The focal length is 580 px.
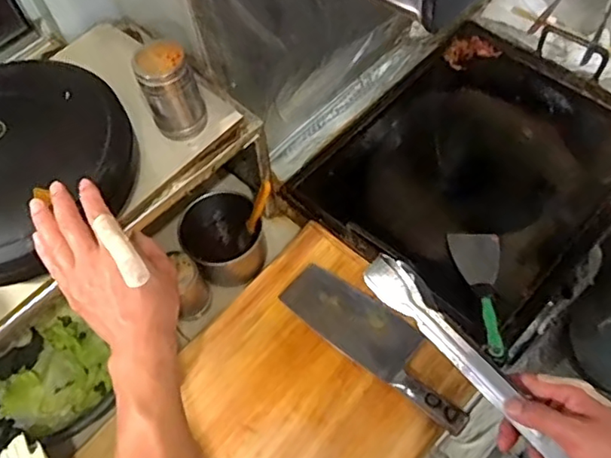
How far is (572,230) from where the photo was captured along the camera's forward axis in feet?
3.023

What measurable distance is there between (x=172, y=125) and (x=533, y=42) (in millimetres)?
771

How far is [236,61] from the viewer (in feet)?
2.688

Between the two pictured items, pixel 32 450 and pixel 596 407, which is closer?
pixel 596 407

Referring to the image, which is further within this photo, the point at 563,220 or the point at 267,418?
the point at 563,220

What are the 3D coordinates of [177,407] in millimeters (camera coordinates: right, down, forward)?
(-108, 151, 486)

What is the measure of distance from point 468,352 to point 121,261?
1.135 ft

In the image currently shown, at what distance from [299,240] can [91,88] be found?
1.295ft

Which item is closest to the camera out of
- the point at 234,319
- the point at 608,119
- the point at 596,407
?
the point at 596,407

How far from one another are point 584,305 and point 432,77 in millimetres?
740

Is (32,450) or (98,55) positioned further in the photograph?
(98,55)

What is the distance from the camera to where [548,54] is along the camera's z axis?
1.123m

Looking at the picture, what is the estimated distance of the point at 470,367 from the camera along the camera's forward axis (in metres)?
0.571

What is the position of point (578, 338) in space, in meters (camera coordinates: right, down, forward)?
(0.734, 0.294, 1.549)

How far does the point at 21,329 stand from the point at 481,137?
2.660 feet

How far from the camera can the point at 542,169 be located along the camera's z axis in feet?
3.201

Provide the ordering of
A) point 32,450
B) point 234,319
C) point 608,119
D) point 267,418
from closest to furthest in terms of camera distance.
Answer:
point 32,450 → point 267,418 → point 234,319 → point 608,119

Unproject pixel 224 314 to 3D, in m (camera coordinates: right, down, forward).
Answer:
(-0.125, 0.131, 0.884)

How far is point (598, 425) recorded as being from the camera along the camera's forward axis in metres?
0.499

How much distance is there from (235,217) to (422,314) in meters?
0.417

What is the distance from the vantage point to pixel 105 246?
20.43 inches

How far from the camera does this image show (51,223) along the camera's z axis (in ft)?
1.747

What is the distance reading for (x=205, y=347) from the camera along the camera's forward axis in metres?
0.856
